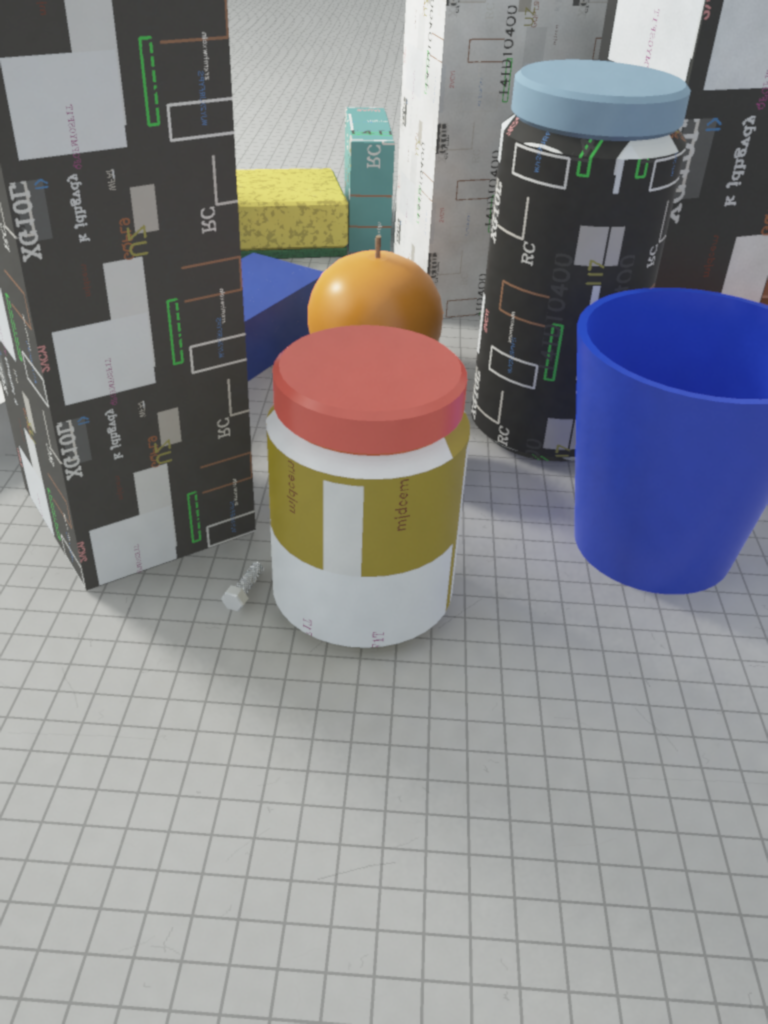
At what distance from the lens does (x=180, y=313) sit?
298 mm

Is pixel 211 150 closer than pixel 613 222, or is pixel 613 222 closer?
pixel 211 150

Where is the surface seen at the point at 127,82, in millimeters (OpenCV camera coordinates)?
(-70, -117, 252)

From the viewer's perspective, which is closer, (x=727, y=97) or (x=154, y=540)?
(x=154, y=540)

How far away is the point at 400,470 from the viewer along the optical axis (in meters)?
0.271

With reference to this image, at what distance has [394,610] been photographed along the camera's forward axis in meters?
0.302

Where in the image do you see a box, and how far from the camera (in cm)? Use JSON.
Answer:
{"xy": [368, 177], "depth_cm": 58.0}

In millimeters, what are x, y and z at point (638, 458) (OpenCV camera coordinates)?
(85, -18, 310)

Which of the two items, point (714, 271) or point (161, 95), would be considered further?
point (714, 271)

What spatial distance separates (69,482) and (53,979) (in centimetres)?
15.0

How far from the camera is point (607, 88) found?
0.333 metres

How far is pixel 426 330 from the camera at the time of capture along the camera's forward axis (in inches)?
17.24

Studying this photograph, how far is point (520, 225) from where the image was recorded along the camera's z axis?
360 millimetres

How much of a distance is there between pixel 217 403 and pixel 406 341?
7.3cm

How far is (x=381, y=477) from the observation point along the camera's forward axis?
269mm

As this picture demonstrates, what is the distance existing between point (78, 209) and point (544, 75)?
18.6cm

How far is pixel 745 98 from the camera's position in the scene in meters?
0.392

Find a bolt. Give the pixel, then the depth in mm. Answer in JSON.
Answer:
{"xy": [242, 588], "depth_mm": 331}

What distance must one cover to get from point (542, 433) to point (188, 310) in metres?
0.170
